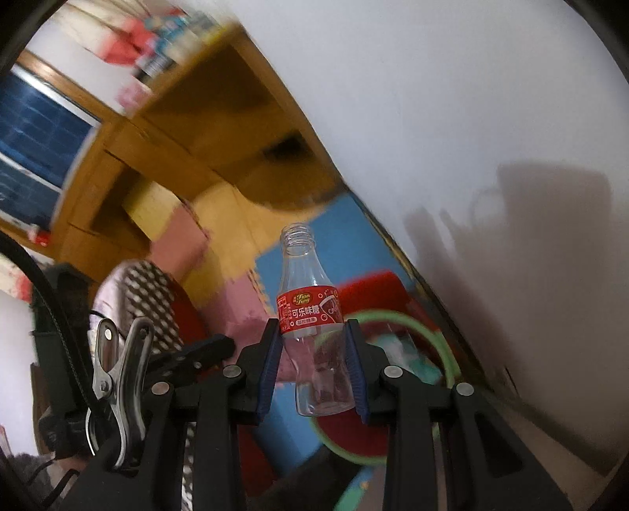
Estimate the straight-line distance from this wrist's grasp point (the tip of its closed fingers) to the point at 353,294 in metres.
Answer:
0.280

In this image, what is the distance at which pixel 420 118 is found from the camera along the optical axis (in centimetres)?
17.7

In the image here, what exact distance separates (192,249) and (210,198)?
0.364 metres

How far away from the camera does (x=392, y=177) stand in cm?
37.1

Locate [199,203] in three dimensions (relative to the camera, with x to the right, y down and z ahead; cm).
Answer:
(-79.9, -42.0, 150.4)

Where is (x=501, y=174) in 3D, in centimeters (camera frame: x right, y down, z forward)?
(13.5, -6.5, 12.8)

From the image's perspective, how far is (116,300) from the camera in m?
0.719

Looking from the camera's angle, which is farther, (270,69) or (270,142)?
(270,142)

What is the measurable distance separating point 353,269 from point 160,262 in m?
1.405

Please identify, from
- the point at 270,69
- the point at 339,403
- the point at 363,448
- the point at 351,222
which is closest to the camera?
the point at 339,403

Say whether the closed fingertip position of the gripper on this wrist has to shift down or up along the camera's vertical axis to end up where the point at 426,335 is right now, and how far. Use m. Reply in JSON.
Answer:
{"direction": "down", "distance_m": 0.068}

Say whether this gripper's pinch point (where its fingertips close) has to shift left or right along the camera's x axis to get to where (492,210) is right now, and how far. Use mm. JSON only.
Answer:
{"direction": "right", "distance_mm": 156}

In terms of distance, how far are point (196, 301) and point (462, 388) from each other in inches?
54.14

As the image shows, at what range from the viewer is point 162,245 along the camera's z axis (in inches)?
61.46

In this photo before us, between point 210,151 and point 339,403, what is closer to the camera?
point 339,403

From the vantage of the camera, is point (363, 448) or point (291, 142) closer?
point (363, 448)

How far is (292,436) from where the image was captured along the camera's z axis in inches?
31.83

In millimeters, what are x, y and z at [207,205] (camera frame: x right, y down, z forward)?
(-702, -383, 1449)

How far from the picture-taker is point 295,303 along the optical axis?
0.387ft

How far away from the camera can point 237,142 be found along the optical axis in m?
0.749

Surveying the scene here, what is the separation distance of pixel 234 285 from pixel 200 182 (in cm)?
75.3

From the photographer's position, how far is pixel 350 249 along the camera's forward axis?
0.948m

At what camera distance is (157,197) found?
151.6cm

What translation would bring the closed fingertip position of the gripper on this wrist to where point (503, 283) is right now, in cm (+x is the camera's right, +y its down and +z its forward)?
(21.9, -1.3, 9.0)

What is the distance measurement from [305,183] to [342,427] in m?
0.894

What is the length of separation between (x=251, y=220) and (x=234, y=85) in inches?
27.41

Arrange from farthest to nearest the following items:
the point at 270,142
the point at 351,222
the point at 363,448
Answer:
the point at 351,222, the point at 270,142, the point at 363,448
